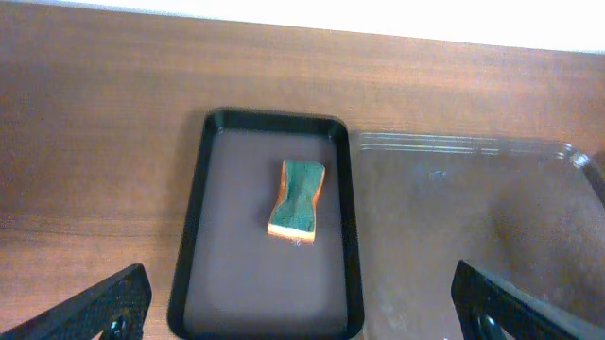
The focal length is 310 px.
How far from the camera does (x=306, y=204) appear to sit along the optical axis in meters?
0.362

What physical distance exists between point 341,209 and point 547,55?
605 mm

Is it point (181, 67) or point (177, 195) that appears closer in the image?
point (177, 195)

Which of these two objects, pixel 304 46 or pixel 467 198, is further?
pixel 304 46

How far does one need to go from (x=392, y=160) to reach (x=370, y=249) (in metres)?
0.142

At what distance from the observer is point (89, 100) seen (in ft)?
1.403

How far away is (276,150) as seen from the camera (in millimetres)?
427

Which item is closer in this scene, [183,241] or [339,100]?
[183,241]

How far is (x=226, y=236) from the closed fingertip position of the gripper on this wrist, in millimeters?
282

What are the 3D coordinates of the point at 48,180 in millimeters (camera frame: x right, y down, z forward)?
(-306, 12, 363)

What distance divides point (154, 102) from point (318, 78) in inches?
10.03

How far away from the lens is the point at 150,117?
16.83 inches

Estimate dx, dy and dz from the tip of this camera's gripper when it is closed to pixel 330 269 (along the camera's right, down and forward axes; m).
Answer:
(0.031, 0.081, 0.261)

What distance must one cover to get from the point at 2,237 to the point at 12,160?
3.95 inches

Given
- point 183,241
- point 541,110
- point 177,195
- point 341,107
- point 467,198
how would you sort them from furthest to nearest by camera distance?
point 541,110, point 341,107, point 467,198, point 177,195, point 183,241

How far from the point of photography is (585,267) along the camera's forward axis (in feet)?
1.318

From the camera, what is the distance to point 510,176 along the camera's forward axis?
1.519 feet

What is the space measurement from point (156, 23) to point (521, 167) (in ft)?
2.120

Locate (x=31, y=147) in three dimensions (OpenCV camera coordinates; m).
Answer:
(-0.343, -0.029, 0.382)

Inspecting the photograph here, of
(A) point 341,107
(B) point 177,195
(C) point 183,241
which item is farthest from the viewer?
(A) point 341,107

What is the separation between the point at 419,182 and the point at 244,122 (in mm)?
260

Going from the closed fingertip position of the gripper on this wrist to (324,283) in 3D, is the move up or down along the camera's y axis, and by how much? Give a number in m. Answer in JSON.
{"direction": "down", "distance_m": 0.095}

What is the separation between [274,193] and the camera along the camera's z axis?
395 mm

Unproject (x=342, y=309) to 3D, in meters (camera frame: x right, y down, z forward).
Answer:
(0.042, 0.153, 0.337)

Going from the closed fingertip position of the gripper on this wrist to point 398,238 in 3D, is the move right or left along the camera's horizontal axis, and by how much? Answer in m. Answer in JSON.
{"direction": "right", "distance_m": 0.120}

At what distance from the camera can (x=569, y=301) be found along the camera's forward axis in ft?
1.233

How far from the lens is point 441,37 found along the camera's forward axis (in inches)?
24.54
